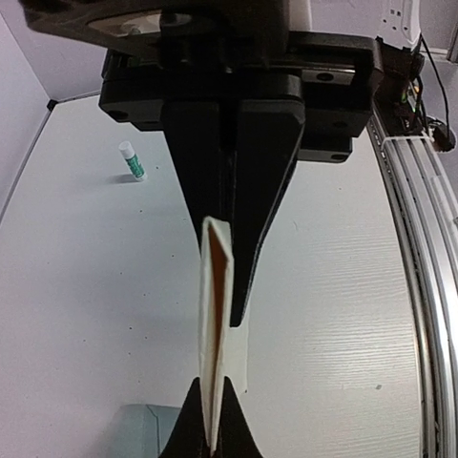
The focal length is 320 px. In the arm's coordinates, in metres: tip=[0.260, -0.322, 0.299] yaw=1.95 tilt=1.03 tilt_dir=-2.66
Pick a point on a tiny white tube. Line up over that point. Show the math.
Tiny white tube: pixel (125, 148)
Going straight down, the gripper lands at: (255, 404)
Error right in the image ≈ -0.171 m
Error up in the image ≈ 0.350 m
Image right, in the arm's axes = (cos(yaw), sin(yaw)) = (cos(1.95), sin(1.95)) = (-0.370, 0.929)
Image up, in the arm's axes = (-sin(yaw), cos(yaw)) = (-0.929, -0.370)
Move = error right × image right + error up × image up = -0.171 × (-0.370, 0.929) + 0.350 × (-0.929, -0.370) = (-0.262, -0.288) m
New position = tip + move = (0.260, -0.322) + (-0.262, -0.288) = (-0.002, -0.610) m
Distance to move = √((-0.262)² + (-0.288)²) = 0.389 m
Lined up to begin with (within 0.02 m)? 0.389 ≥ 0.02, so no
